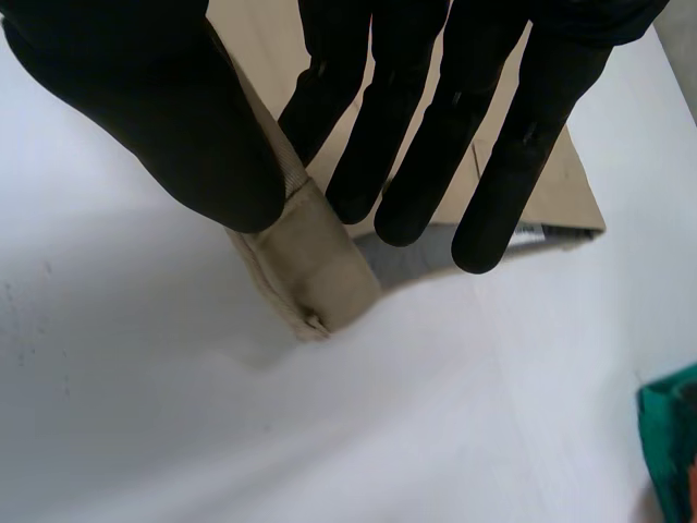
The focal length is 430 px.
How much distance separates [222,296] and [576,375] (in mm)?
288

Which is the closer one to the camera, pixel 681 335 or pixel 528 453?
pixel 528 453

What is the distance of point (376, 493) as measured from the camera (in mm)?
257

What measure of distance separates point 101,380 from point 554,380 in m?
0.31

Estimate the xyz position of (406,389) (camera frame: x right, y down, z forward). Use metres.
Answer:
(0.040, 0.085, 0.279)

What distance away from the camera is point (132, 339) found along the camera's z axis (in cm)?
22.0

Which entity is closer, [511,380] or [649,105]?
[511,380]

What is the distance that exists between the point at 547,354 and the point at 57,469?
1.068 feet

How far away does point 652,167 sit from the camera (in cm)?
47.0

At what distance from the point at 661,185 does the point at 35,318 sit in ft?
1.88

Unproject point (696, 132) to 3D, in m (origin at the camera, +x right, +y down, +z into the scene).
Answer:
(0.456, -0.163, 0.551)

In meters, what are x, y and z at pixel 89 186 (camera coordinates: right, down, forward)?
(-0.134, -0.037, 0.224)

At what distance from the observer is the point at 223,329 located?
0.24 m

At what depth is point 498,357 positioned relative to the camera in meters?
0.32

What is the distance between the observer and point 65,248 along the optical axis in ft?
0.70

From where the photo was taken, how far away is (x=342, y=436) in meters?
0.26

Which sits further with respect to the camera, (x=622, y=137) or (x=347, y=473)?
(x=622, y=137)

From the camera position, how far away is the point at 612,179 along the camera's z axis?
41.9cm

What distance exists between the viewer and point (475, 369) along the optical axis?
305 mm

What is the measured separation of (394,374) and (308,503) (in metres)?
0.09

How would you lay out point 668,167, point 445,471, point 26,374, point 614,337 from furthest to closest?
point 668,167
point 614,337
point 445,471
point 26,374

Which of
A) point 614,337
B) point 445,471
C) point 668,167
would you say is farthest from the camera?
point 668,167

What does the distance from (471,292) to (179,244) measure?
0.20 meters
